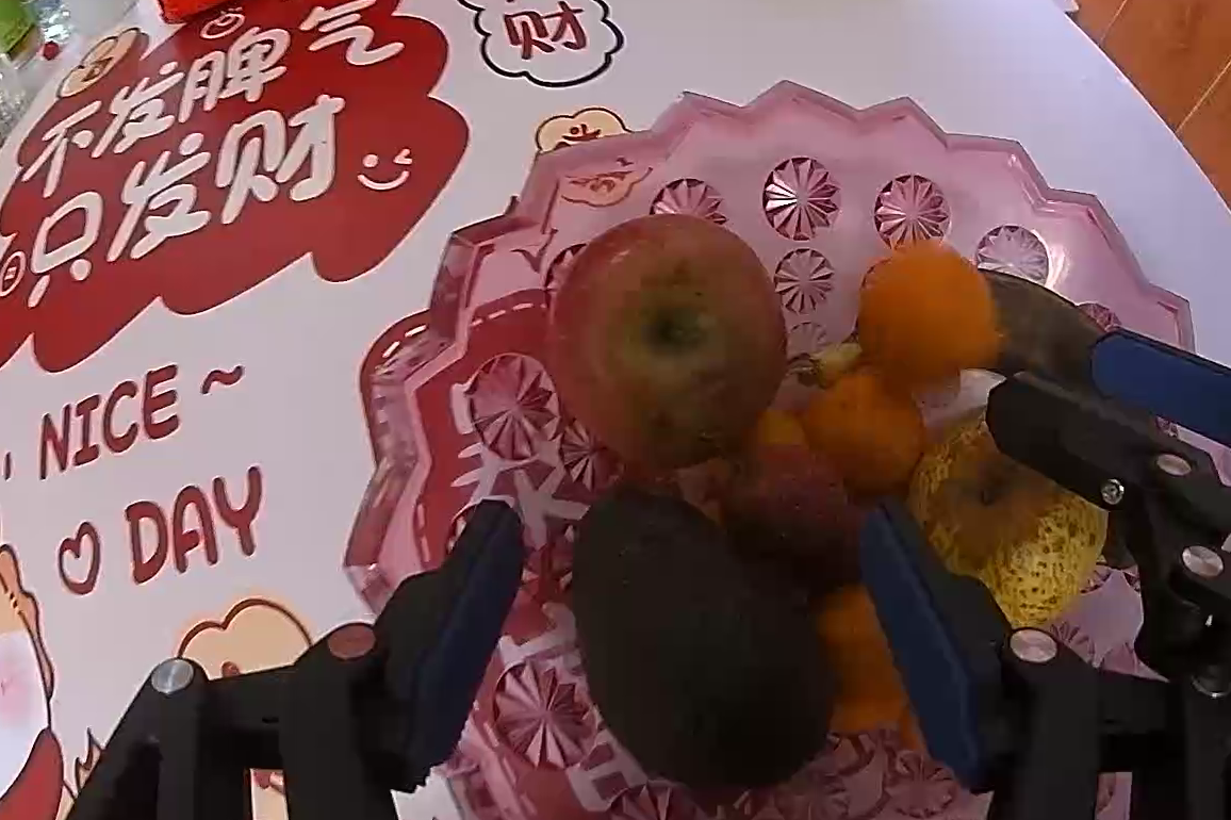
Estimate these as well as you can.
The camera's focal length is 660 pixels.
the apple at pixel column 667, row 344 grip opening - 5.9 centimeters.
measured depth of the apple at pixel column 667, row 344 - 15.2 centimeters.
